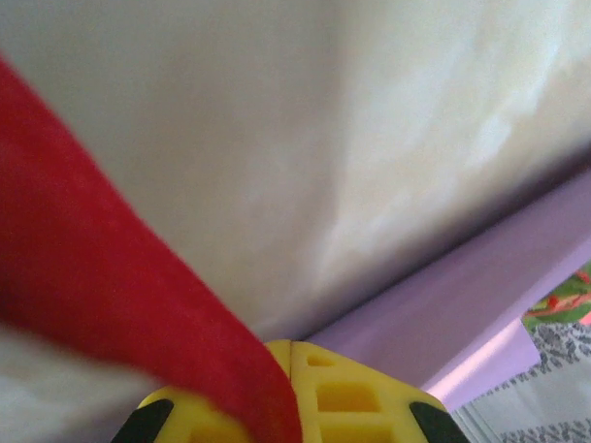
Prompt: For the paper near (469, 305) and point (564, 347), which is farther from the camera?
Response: point (564, 347)

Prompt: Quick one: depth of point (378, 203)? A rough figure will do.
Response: 0.09m

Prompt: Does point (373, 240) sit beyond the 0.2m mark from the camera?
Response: no

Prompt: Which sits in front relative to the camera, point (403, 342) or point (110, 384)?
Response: point (110, 384)

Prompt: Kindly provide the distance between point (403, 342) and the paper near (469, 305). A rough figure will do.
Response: 0.02m

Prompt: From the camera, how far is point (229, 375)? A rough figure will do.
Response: 0.07m

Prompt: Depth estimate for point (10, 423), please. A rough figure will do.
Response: 0.08m

